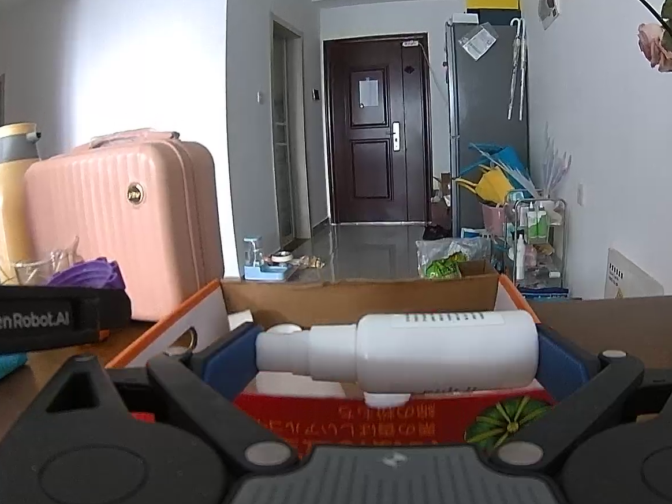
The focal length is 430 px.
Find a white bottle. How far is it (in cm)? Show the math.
Pixel: (424, 350)
Edge pixels: (396, 314), (398, 392)
Size in pixels = √((398 - 396)² + (392 - 314)²) = 78 px
True size ≈ 2.4 cm
Depth = focal length × true size / size in pixels = 430 × 2.4 / 78 = 13.2 cm
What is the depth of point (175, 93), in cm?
258.4
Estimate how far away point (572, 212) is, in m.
1.839
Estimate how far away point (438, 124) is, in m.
4.579
